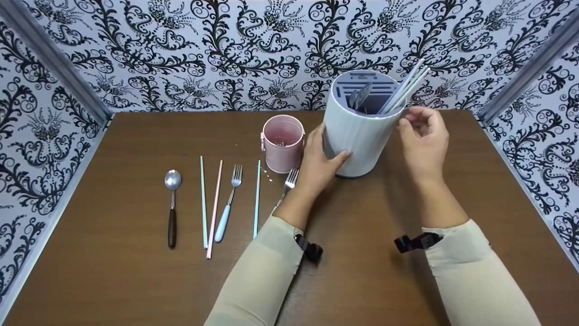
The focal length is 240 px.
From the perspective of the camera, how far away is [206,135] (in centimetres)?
67.9

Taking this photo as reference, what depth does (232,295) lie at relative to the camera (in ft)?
1.227

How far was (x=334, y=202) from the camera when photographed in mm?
564

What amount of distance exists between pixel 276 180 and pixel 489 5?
59.0 centimetres

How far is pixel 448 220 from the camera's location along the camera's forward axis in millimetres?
380

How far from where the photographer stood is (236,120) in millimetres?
719

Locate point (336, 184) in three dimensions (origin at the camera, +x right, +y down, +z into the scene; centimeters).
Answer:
(12.0, 5.8, 58.7)

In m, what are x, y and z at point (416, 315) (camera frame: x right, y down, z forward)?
(0.232, 0.279, 0.426)

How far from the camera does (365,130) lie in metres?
0.450

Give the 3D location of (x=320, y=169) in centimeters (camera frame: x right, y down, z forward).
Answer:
(6.5, 1.6, 46.9)

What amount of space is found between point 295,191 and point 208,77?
0.395 m

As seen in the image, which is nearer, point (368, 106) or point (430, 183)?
point (430, 183)

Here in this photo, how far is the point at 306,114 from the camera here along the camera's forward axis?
0.731m

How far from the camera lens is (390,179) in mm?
593

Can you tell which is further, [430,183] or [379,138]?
[379,138]

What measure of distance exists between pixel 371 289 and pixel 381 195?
21.2 centimetres

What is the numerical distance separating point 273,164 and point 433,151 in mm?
338

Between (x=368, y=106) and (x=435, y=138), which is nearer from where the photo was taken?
(x=435, y=138)

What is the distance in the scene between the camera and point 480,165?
0.636 meters

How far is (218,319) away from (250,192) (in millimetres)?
264

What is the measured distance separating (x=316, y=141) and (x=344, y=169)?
115mm
